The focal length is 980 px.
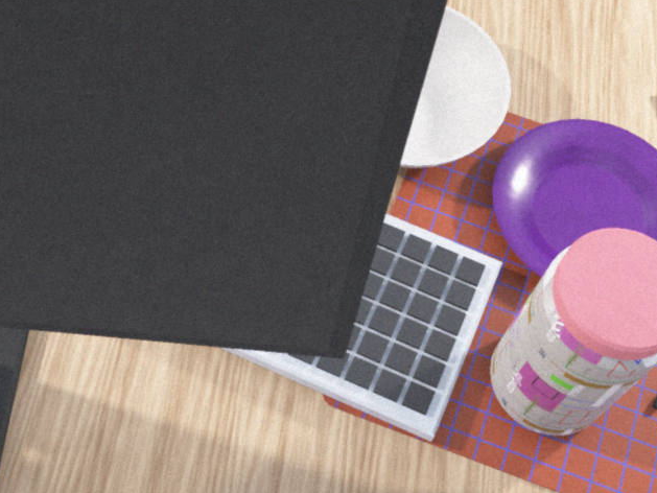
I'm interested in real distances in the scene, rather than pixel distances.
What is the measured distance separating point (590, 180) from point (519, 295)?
107mm

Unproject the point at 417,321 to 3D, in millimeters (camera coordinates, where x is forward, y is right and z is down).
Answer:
(624, 56, 47)

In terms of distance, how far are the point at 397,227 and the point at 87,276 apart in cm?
27.5

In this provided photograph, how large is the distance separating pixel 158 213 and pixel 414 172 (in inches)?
13.62

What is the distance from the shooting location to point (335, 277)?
1.344ft

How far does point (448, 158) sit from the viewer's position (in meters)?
0.655

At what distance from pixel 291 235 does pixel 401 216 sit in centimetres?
30.2

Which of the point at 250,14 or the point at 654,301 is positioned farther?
the point at 654,301

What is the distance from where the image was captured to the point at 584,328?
0.489m

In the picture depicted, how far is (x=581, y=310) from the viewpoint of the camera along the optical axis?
492mm

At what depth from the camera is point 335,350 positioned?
48.6 centimetres

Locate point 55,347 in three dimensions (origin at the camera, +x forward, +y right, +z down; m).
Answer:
(0.612, -0.170, 0.063)

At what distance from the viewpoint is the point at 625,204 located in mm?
689

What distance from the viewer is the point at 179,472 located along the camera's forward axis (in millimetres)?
584

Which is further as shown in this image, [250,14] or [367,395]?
[367,395]

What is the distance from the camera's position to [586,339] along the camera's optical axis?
493mm

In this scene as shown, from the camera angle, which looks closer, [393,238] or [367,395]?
[367,395]
